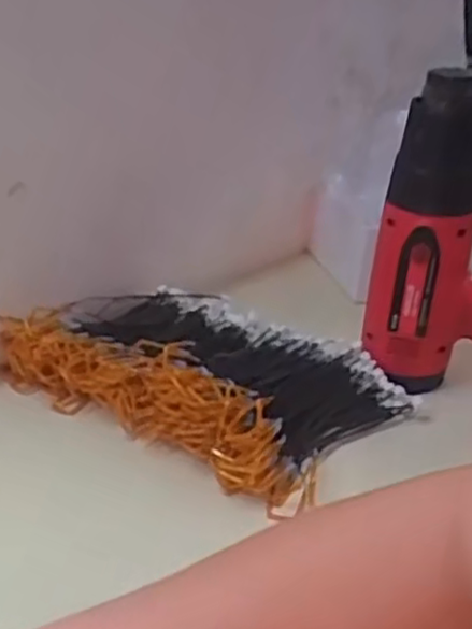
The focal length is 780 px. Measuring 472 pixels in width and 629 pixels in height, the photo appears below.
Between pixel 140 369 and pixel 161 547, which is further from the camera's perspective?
pixel 140 369

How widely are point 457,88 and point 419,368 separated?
207 mm

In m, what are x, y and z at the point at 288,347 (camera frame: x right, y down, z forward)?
(0.044, 0.028, 0.657)

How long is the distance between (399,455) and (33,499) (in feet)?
0.88

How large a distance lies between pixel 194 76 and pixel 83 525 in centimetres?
50.8

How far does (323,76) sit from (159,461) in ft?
1.61

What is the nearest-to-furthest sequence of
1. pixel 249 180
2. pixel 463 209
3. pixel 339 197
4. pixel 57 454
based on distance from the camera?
pixel 57 454
pixel 463 209
pixel 339 197
pixel 249 180

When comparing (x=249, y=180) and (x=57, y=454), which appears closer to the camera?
(x=57, y=454)

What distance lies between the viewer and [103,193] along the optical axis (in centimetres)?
70.7

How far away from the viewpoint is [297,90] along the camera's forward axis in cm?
84.7

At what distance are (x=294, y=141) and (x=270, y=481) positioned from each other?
0.50 metres

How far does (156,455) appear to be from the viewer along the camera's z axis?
543 mm

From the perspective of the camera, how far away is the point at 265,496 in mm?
503

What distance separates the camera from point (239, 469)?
49.5 centimetres

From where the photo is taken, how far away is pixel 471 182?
1.876 feet

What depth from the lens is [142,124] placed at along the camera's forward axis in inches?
35.50

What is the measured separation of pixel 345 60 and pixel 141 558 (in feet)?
1.93

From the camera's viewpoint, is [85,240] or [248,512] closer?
[248,512]

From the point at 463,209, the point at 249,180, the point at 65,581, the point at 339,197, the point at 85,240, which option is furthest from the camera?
the point at 249,180

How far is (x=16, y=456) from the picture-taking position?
1.773ft

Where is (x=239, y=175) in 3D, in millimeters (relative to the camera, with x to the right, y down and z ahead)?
(3, -167, 963)

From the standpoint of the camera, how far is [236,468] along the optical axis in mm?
494

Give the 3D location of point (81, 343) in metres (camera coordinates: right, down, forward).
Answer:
(-0.119, 0.022, 0.594)
